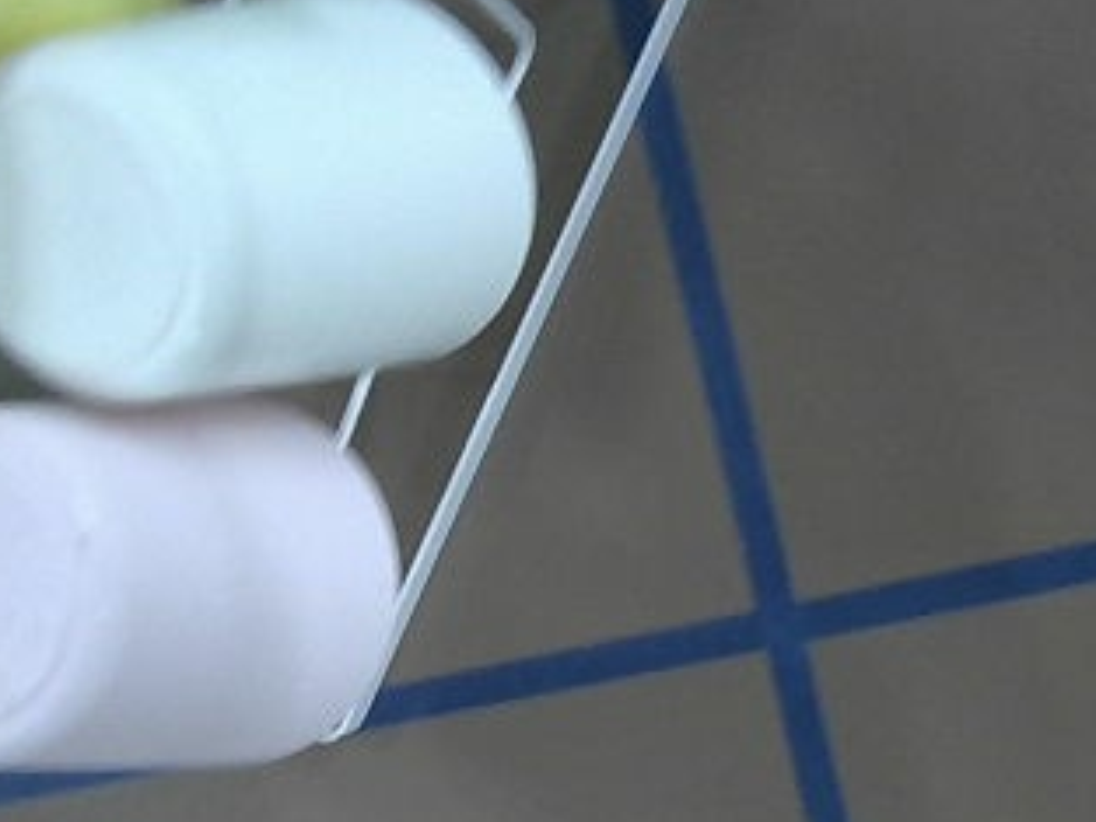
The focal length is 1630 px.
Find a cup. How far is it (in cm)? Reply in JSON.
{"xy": [257, 194], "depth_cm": 25.3}
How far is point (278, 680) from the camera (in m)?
0.29
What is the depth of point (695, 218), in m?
0.39
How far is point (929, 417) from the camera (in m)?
0.39
